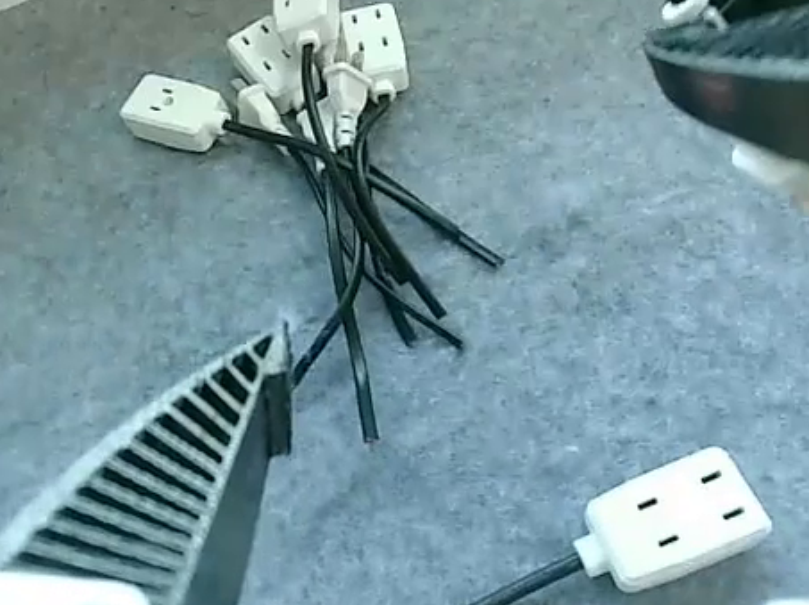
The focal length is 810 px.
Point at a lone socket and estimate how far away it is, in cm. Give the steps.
Pixel: (675, 518)
Endpoints: (582, 560), (750, 488)
Span in the image = √((750 − 582)² + (560 − 488)²) = 183 px
Actual span ≈ 5.6 cm
Depth = focal length × actual span ÷ span in the image = 810 × 5.6 ÷ 183 = 24.8 cm
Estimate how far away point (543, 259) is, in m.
0.327
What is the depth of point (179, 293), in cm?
35.5
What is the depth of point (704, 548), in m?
0.243
